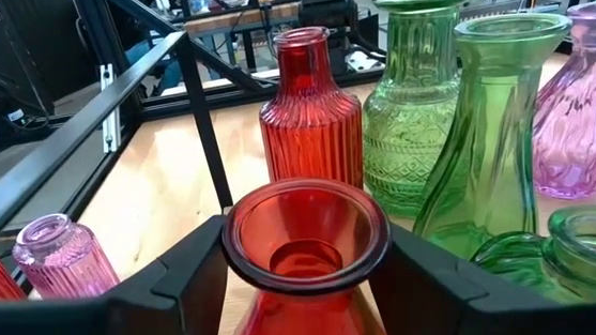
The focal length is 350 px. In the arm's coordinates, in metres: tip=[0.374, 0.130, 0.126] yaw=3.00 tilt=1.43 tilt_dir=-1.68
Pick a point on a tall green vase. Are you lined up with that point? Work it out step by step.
Tall green vase: at (478, 206)
Spot straight below the gripper: (290, 235)
Offset right in the image ≈ 0.085 m
Offset up in the image ≈ 0.046 m
Image right, in the arm's axes = (cos(yaw), sin(yaw)) = (cos(3.00), sin(3.00)) = (-0.990, 0.141)
Image up, in the arm's axes = (-sin(yaw), cos(yaw)) = (-0.141, -0.990)
Move = offset right × image right + offset up × image up = 0.085 × (-0.990, 0.141) + 0.046 × (-0.141, -0.990) = (-0.091, -0.034) m
Target = tip + move = (0.374, 0.130) + (-0.091, -0.034) = (0.283, 0.096) m
Length of the move = √((-0.091)² + (-0.034)²) = 0.097 m
Lined up (within 0.02 m)? 0.097 ≥ 0.02, so no
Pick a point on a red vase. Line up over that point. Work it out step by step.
Red vase: at (309, 119)
Spot straight below the gripper: (290, 235)
Offset right in the image ≈ 0.018 m
Offset up in the image ≈ 0.098 m
Image right, in the arm's axes = (cos(yaw), sin(yaw)) = (cos(3.00), sin(3.00)) = (-0.990, 0.141)
Image up, in the arm's axes = (-sin(yaw), cos(yaw)) = (-0.141, -0.990)
Move = offset right × image right + offset up × image up = 0.018 × (-0.990, 0.141) + 0.098 × (-0.141, -0.990) = (-0.032, -0.094) m
Target = tip + move = (0.374, 0.130) + (-0.032, -0.094) = (0.342, 0.036) m
Length of the move = √((-0.032)² + (-0.094)²) = 0.099 m
Lined up before the move (within 0.02 m)? 0.099 ≥ 0.02, so no
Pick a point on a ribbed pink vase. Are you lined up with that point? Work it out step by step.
Ribbed pink vase: at (60, 257)
Spot straight below the gripper: (290, 235)
Offset right in the image ≈ -0.152 m
Offset up in the image ≈ 0.084 m (as if seen from straight overhead; perspective puts the point's pixel below the landing spot)
Image right, in the arm's axes = (cos(yaw), sin(yaw)) = (cos(3.00), sin(3.00)) = (-0.990, 0.141)
Image up, in the arm's axes = (-sin(yaw), cos(yaw)) = (-0.141, -0.990)
Move = offset right × image right + offset up × image up = -0.152 × (-0.990, 0.141) + 0.084 × (-0.141, -0.990) = (0.139, -0.105) m
Target = tip + move = (0.374, 0.130) + (0.139, -0.105) = (0.513, 0.025) m
Length of the move = √(0.139² + (-0.105)²) = 0.174 m
Lined up (within 0.02 m)? 0.174 ≥ 0.02, so no
